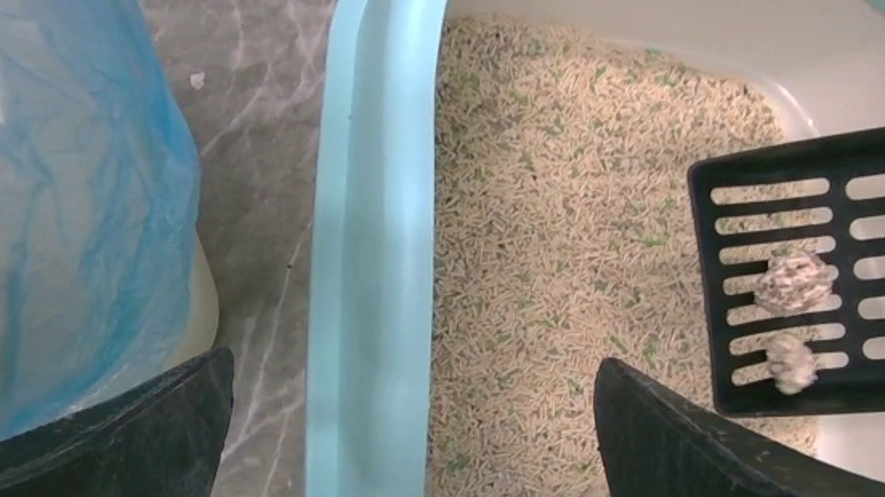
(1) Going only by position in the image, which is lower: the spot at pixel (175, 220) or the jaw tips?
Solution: The jaw tips
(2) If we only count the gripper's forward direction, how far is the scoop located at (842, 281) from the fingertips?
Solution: 65 millimeters
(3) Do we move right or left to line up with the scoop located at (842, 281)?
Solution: Right
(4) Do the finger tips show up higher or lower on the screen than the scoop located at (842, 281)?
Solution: Lower
